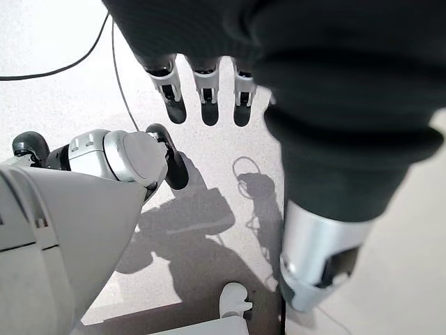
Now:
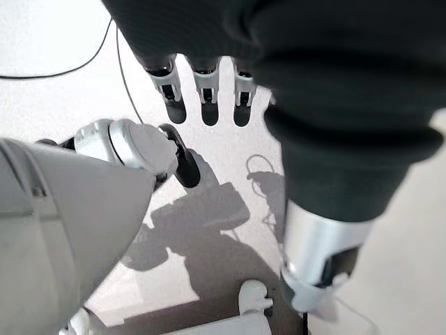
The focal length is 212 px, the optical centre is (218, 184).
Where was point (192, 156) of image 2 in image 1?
[182, 159]
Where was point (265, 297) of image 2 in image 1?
[245, 300]
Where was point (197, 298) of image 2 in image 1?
[179, 299]
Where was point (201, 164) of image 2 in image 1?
[190, 167]
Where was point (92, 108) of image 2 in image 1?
[82, 105]
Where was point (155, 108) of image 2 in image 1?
[147, 108]
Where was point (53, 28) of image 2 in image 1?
[47, 23]
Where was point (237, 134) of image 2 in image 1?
[227, 140]
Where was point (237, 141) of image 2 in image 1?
[226, 147]
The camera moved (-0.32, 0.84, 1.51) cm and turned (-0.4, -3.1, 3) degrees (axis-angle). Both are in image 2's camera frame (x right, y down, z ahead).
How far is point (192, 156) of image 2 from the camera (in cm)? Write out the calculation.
In image 1: (182, 159)
Lens distortion: small
Without the rotation = (182, 159) rotated by (0.4, 3.1, -3) degrees = (192, 159)
Shift in y = 159 - 156 = 3 px, too small to triangulate
Depth: about 63.2 cm
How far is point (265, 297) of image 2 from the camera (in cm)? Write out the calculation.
In image 1: (245, 300)
Lens distortion: small
Without the rotation = (245, 300) rotated by (0.4, 3.1, -3) degrees = (263, 297)
Shift in x = 263 - 265 = -2 px, too small to triangulate
Depth: about 70.0 cm
